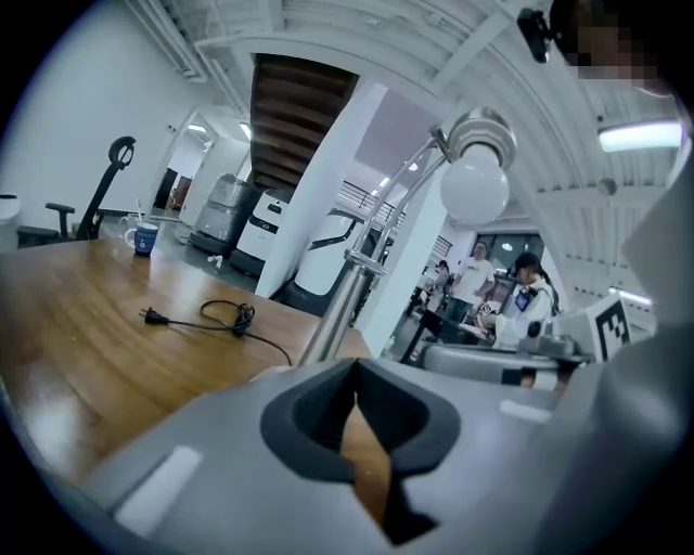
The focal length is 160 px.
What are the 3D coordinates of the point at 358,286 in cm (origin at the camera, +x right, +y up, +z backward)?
(0.9, -0.9, -17.0)

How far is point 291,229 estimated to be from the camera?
3.725 ft

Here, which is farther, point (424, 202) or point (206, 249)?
point (206, 249)

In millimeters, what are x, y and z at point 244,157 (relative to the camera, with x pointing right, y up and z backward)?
(-1919, 2205, -2283)

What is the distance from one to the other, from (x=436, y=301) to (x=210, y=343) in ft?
11.88

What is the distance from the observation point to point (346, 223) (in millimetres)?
1399

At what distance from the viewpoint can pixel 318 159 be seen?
105.7 centimetres

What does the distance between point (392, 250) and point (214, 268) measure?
5.783ft

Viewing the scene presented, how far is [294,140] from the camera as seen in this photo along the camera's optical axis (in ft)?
5.86

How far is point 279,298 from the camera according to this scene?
150.3 centimetres

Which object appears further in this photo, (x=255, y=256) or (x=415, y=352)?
(x=255, y=256)

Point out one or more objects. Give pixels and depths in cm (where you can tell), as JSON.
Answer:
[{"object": "white bulb", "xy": [474, 185]}, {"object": "metal post", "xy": [337, 313], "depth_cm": 16.8}]

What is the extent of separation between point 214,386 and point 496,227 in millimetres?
7495

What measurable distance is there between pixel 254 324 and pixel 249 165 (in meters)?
3.32

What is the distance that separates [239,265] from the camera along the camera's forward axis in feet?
5.40

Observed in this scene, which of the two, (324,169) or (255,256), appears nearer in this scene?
(324,169)

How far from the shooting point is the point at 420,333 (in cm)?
133.4

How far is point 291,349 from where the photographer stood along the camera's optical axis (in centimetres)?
34.6
